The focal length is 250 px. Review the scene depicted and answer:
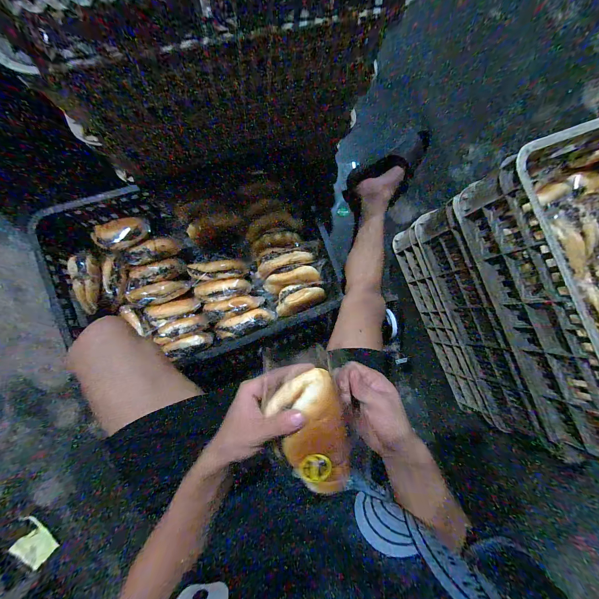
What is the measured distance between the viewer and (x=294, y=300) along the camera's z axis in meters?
0.648

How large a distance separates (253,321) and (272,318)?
0.154 feet

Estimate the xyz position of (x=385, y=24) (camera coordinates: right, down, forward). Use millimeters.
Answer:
(145, -467, 429)

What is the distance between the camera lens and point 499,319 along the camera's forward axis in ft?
1.758

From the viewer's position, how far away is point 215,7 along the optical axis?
338mm

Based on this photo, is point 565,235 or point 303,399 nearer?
point 303,399

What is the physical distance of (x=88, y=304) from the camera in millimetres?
576

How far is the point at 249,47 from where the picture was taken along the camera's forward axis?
39.7 centimetres

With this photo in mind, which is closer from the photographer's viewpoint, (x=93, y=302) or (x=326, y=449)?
(x=326, y=449)

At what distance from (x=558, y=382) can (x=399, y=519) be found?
0.437 metres

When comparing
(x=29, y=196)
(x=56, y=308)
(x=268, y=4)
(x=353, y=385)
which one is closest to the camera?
(x=353, y=385)

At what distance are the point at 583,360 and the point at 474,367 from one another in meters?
0.255

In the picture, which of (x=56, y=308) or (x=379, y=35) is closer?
(x=379, y=35)

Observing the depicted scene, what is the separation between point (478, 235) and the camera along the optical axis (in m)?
0.528

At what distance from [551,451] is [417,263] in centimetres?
50.5

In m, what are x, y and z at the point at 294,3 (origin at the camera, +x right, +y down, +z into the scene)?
(-0.006, -0.420, 0.358)

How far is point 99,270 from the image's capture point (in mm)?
592

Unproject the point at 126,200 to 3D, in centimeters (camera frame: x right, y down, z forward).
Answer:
(-40.8, -23.3, 59.4)

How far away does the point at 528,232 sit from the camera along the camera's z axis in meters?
0.428

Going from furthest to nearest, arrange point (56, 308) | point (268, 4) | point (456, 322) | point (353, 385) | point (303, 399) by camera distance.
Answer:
point (456, 322)
point (56, 308)
point (268, 4)
point (353, 385)
point (303, 399)

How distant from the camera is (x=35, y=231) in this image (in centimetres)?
51.2

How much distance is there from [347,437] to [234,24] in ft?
1.861

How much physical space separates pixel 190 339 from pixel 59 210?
0.381 meters
